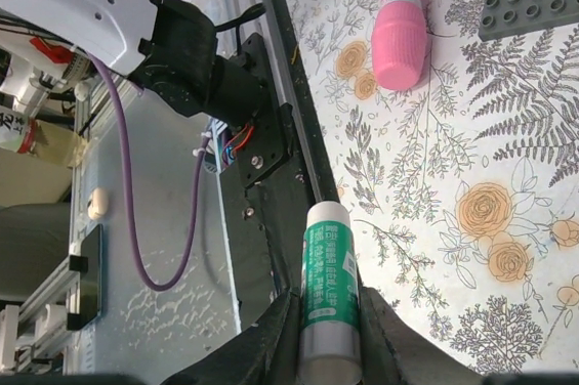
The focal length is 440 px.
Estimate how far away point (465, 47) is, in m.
0.35
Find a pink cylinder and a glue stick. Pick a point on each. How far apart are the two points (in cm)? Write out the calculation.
Pink cylinder: pixel (400, 27), depth ≈ 34.4 cm
Glue stick: pixel (330, 364), depth ≈ 12.4 cm
Offset across the image ≈ 20.9 cm
Depth offset = 34.4 − 12.4 = 22.0 cm
Straight-line distance = √(offset across the image² + depth offset²) = √(20.9² + 22.0²) = 30.3 cm
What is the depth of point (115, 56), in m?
0.39
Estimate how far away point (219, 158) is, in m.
0.54
